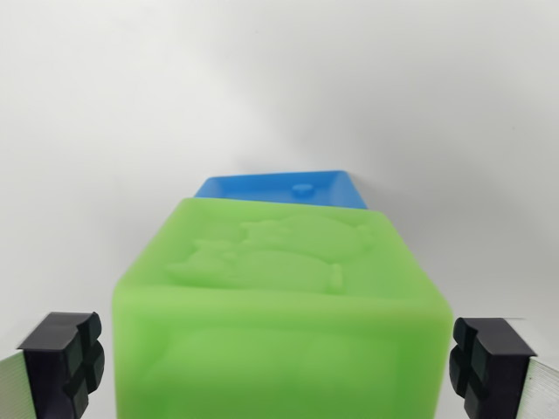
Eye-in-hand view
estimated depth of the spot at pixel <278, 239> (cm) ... 10
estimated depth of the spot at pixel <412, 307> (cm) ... 8
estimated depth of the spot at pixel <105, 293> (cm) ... 19
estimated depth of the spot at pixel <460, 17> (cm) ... 16
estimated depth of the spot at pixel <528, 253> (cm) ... 18
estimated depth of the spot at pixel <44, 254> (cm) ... 18
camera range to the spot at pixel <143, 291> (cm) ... 7
